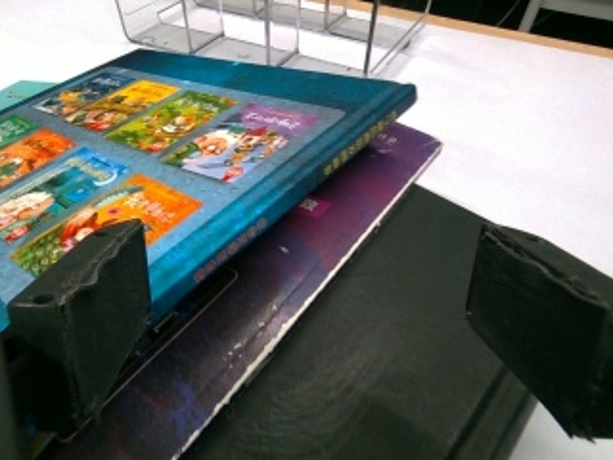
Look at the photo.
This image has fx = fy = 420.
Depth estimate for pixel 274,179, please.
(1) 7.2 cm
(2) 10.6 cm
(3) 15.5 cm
(3)

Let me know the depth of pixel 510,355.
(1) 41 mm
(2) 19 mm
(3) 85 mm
(3)

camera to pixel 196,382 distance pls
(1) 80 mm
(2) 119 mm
(2)

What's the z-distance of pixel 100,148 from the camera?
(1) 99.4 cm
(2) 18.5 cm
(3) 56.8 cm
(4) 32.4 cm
(2)

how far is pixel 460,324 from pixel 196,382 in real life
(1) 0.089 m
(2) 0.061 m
(1)

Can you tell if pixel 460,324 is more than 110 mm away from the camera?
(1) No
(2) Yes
(2)

